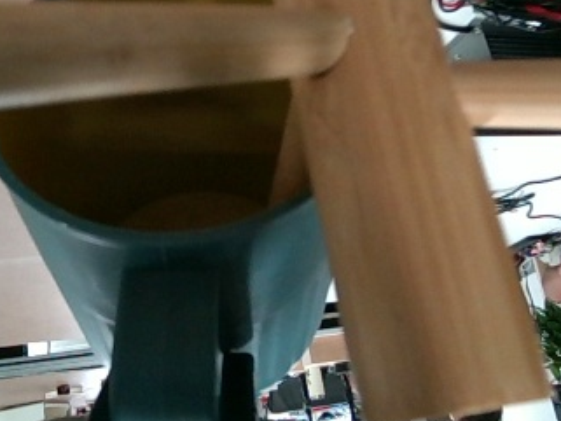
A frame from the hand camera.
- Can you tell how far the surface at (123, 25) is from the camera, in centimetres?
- 7.0 centimetres
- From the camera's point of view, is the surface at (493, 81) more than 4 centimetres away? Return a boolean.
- true
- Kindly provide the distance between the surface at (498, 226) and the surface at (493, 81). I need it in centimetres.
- 2.1 centimetres
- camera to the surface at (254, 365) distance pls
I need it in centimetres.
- 15.5 centimetres
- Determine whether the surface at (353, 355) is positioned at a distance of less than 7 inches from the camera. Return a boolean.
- true
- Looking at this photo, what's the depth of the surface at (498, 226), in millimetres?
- 93 millimetres
